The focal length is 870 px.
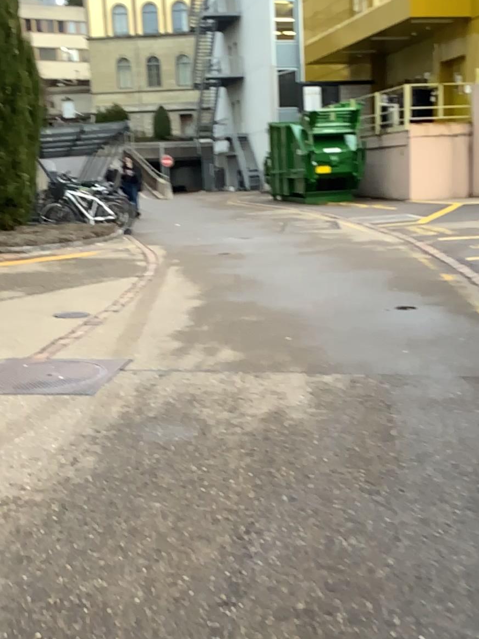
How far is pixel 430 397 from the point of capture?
4680mm

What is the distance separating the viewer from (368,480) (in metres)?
3.62

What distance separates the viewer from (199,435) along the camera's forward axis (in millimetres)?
4209

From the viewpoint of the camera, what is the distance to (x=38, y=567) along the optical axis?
9.72 feet

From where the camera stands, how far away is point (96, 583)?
9.30ft

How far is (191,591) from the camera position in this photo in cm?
276

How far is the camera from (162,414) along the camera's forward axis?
453 cm

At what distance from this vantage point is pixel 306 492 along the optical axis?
3.51 metres
